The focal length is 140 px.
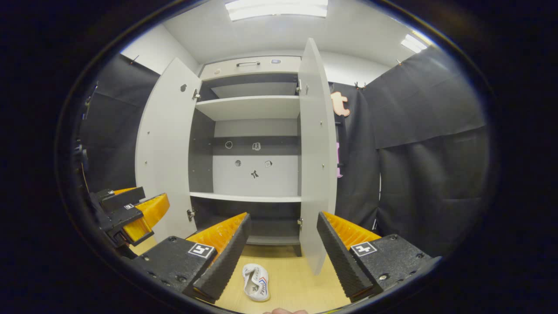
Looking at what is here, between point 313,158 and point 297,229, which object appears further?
point 297,229

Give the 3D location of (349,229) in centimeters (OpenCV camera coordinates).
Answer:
(6.2, 6.9, 9.9)

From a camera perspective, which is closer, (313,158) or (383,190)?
(313,158)

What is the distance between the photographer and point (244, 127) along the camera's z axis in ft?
2.54

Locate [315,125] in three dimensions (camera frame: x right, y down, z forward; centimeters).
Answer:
(8.2, -9.1, 30.9)

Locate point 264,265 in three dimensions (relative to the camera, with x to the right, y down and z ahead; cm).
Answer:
(-6.6, 48.7, 41.2)

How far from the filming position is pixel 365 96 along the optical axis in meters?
1.03

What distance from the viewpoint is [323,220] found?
0.13m

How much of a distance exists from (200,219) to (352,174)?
42.24 inches

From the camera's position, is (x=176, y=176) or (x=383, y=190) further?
(x=383, y=190)

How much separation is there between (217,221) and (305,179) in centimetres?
53.3

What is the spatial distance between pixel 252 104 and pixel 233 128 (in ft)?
0.88

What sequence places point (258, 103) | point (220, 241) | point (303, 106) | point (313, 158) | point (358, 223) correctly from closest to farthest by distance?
1. point (220, 241)
2. point (313, 158)
3. point (303, 106)
4. point (258, 103)
5. point (358, 223)

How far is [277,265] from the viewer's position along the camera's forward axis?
415 mm

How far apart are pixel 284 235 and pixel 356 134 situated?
3.282ft

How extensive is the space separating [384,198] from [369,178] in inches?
10.04

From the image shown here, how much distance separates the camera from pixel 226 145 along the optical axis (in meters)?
0.76

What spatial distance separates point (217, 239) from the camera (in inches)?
3.43

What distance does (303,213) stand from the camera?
1.382ft

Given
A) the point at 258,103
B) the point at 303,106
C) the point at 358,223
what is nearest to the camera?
the point at 303,106

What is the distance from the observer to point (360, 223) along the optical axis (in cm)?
95.5

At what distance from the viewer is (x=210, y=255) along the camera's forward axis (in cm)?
5.8

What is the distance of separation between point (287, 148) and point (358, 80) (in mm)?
1243
